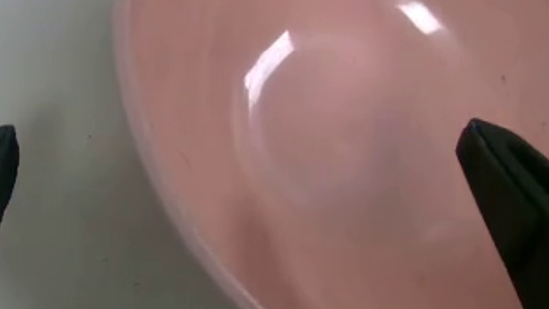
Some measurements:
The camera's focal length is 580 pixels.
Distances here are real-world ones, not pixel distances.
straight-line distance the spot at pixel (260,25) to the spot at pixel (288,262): 3 inches
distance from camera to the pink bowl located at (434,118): 8 inches
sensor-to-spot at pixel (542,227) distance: 4 inches
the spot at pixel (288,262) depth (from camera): 6 inches
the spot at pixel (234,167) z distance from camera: 7 inches
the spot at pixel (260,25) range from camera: 7 inches
